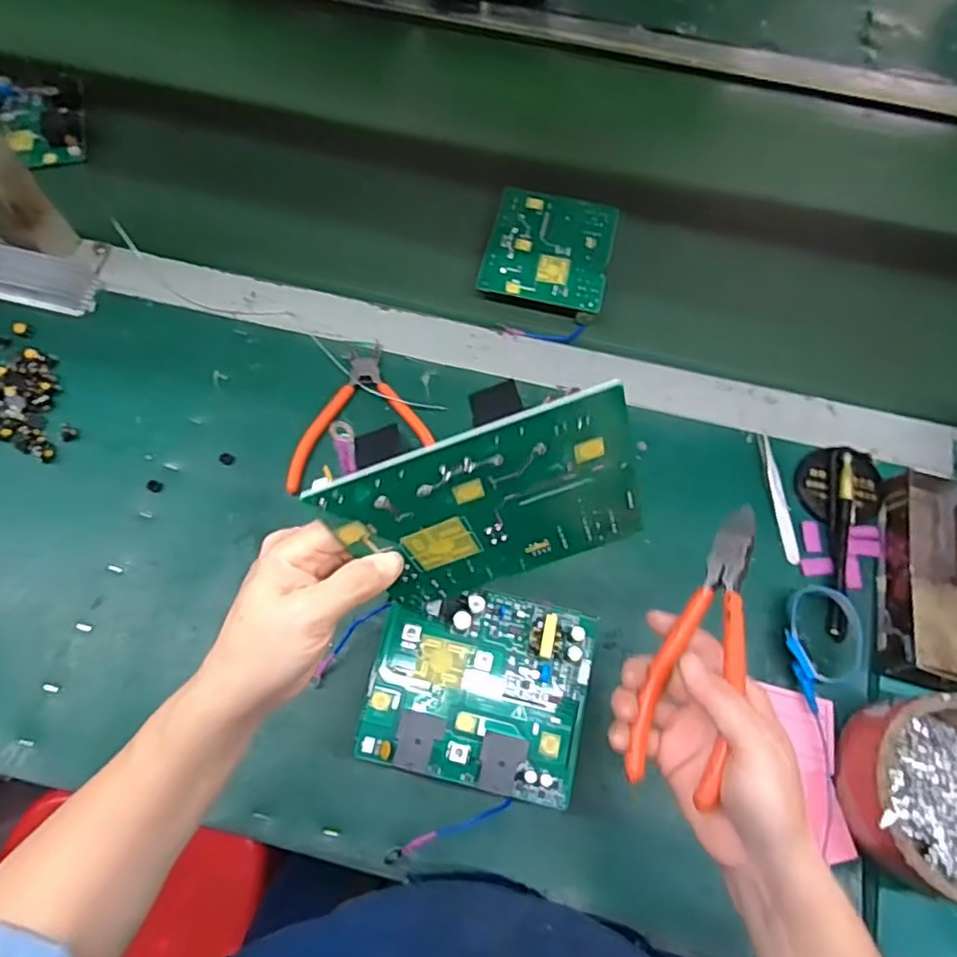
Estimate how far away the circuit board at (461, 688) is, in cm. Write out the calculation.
Edges: (371, 667), (583, 721)
Actual span parallel to the image plane ≈ 13.5 cm
Apparent span = √((583 - 371)² + (721 - 667)²) = 219 px
Focal length ≈ 630 px
Depth = focal length · actual span / apparent span = 630 · 13.5 / 219 = 38.8 cm
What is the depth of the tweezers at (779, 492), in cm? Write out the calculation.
Edges: (762, 434), (796, 566)
Actual span parallel to the image plane ≈ 11.4 cm
Apparent span = √((796 - 762)² + (566 - 434)²) = 136 px
Depth = focal length · actual span / apparent span = 630 · 11.4 / 136 = 52.8 cm
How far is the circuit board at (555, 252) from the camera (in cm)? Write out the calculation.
Edges: (487, 240), (609, 266)
Actual span parallel to the image plane ≈ 12.1 cm
Apparent span = √((609 - 487)² + (266 - 240)²) = 125 px
Depth = focal length · actual span / apparent span = 630 · 12.1 / 125 = 61.0 cm
